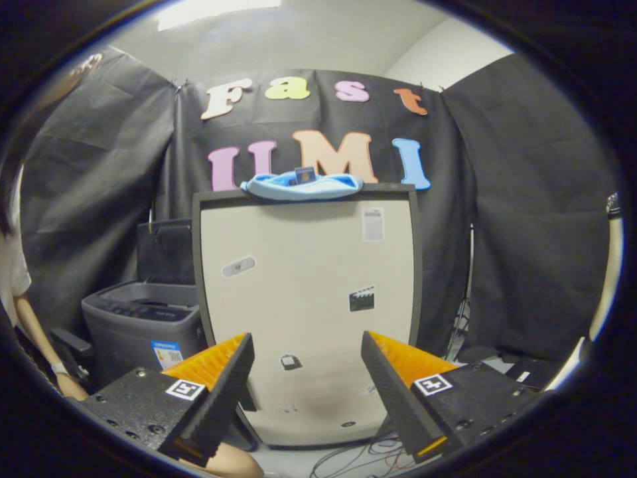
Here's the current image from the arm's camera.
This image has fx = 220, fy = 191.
Depth to the washing machine at pixel [305, 318], please. Round it.
About 30cm.
How far away does the point at [250, 160] sit from the point where this was shot? Round it.
About 80cm.
How far does the camera sit from the grey printer at pixel [142, 326]? Round it.
About 24cm.
How far from the washing machine at pixel [305, 318] is the grey printer at pixel [142, 326]? Round it.
About 28cm.
is the camera less than 40cm away from the point at [269, 321]
(yes/no)
Yes.
Could you estimate how far the point at [456, 293] is from the camera? Round it.
About 90cm.
i need the depth for the point at [438, 149]
Round it.
About 88cm.
Find the distance between the point at [210, 185] and the camera. Round it.
About 80cm.
